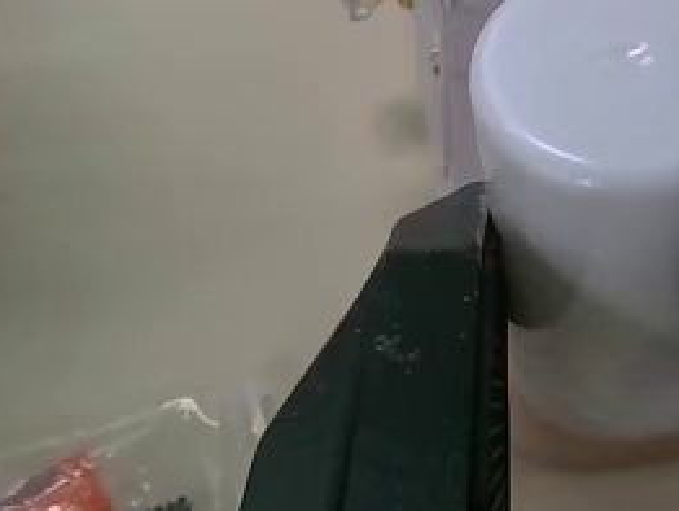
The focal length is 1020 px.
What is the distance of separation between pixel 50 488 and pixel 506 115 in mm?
173

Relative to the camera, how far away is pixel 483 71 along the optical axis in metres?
0.082

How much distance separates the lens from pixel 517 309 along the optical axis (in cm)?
9.3

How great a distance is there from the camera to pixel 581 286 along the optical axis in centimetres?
8.4

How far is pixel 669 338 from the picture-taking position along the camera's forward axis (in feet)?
0.288

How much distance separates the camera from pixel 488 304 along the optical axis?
7.8 centimetres

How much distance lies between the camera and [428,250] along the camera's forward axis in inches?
3.23

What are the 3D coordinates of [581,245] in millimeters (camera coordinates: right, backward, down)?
(19, -80, -1)

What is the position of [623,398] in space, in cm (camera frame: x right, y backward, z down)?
(2.6, -9.5, 1.3)

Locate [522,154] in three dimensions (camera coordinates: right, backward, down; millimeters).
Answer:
(14, -77, -8)

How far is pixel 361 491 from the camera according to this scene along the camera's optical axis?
6.4 cm

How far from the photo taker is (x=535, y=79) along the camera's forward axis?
0.080 metres

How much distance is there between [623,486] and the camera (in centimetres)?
10.5
